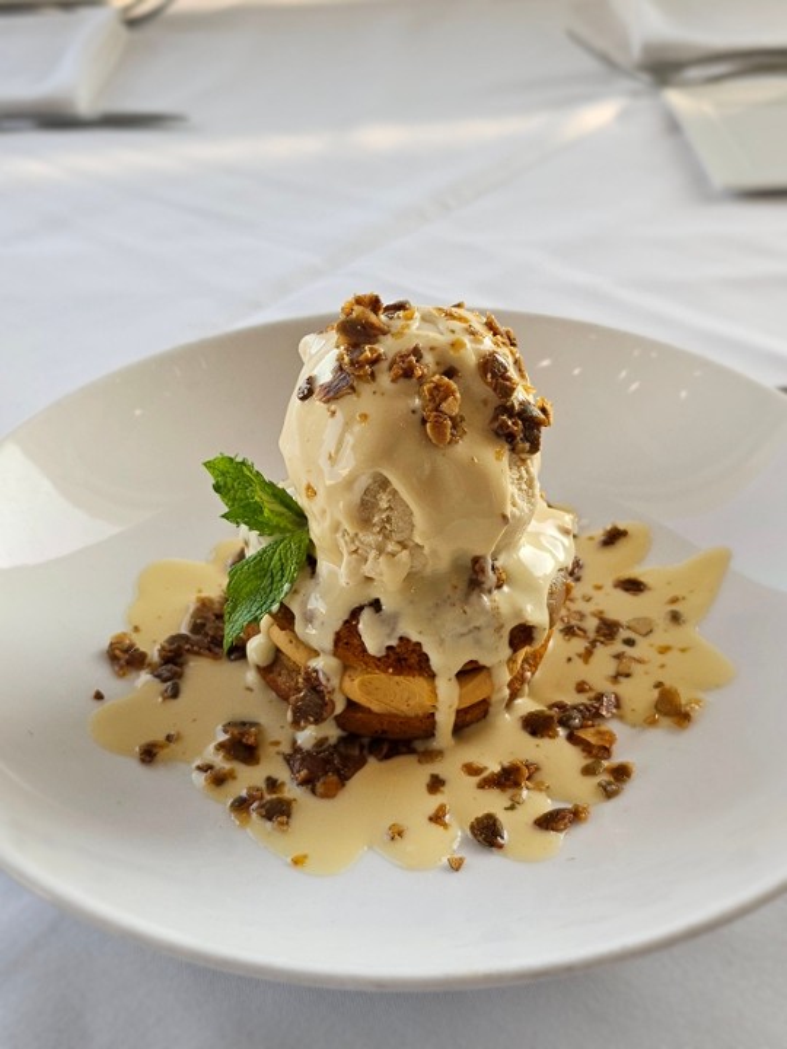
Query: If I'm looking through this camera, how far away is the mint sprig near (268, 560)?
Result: 43.0 cm
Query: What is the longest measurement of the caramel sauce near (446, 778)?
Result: 15.1 cm
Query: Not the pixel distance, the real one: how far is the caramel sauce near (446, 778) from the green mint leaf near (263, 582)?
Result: 6.4 cm
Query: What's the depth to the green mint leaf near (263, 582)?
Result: 42.7 cm
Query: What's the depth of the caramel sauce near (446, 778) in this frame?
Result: 41.4 cm
